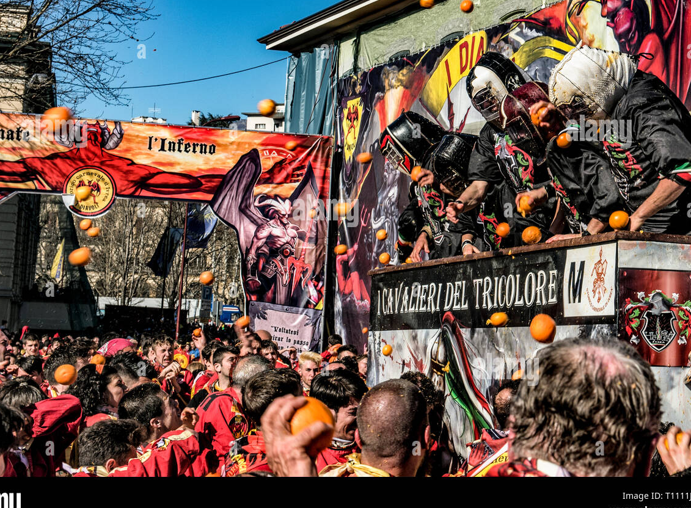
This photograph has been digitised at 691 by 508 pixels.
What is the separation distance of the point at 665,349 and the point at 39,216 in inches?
2074

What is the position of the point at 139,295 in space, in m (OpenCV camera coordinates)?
(-14.51, 2.91, 54.55)

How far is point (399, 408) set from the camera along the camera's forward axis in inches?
122

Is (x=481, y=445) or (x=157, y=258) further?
(x=157, y=258)

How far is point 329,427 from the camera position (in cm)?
226

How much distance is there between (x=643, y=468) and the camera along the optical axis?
82.3 inches

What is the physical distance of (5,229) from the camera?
1247 inches

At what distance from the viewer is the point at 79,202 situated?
15.2 meters

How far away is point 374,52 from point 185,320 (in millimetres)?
23450

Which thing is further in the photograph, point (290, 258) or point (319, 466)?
point (290, 258)

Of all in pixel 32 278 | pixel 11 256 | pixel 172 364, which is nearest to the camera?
pixel 172 364

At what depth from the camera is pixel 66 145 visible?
1519cm

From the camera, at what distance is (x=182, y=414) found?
5062 millimetres

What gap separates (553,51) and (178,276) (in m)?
37.1

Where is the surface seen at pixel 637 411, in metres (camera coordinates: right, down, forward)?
(0.74, 0.40, 2.01)

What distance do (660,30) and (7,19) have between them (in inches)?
620

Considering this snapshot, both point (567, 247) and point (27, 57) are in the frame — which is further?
point (27, 57)

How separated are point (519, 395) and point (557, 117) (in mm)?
5535

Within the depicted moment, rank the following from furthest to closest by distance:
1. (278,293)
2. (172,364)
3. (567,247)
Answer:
(278,293)
(172,364)
(567,247)

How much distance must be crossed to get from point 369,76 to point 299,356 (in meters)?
9.53

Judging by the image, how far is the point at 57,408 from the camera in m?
4.67

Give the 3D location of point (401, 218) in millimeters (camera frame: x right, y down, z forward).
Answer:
(826, -523, 11595)

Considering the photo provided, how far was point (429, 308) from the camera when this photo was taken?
6216 millimetres
